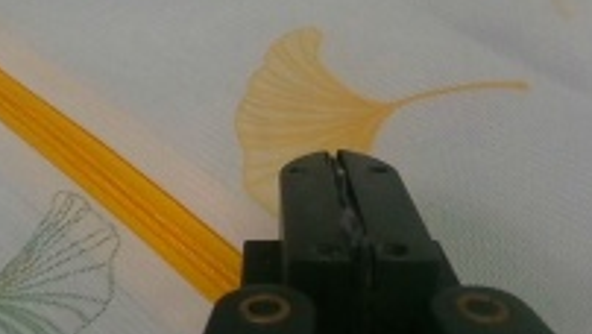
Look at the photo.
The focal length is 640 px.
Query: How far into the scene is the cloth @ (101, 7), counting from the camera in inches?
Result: 6.4 inches
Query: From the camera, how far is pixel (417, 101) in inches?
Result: 5.4 inches
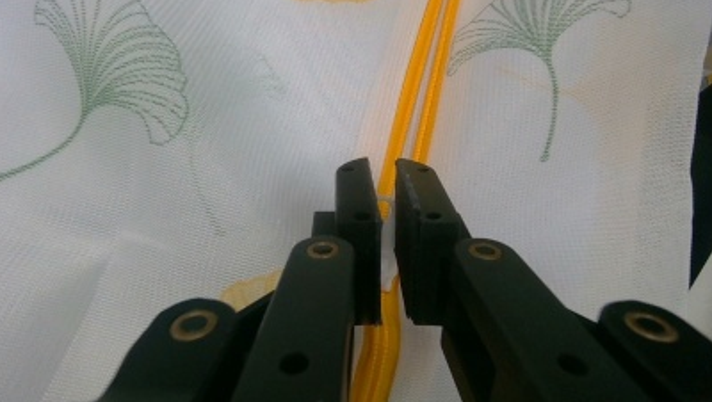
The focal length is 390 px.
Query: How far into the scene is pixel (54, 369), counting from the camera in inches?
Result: 3.4 inches
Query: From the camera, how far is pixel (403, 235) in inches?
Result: 3.4 inches
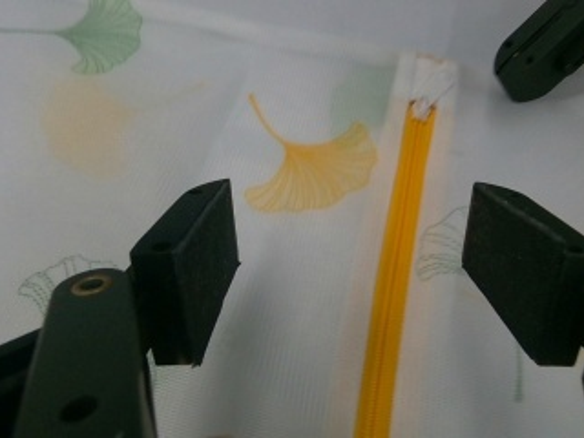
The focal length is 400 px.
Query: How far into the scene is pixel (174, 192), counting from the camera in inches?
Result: 5.6 inches
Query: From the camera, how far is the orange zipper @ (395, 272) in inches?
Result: 5.1 inches
